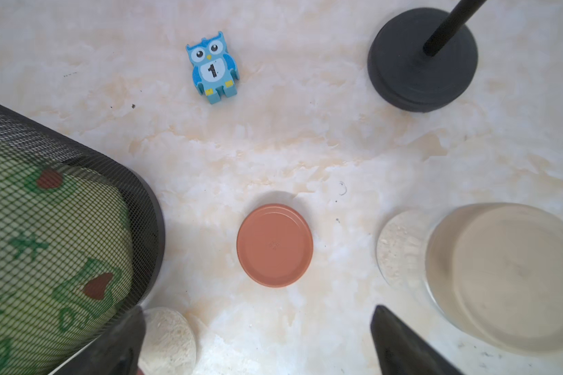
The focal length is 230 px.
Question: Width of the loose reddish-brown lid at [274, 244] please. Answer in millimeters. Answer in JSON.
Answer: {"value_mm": 80}

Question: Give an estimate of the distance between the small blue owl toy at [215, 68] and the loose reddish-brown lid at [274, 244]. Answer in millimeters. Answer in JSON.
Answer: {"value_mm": 197}

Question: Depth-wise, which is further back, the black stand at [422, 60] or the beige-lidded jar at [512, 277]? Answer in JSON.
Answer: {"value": "black stand"}

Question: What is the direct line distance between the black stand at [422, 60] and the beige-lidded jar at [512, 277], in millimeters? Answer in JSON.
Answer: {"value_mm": 222}

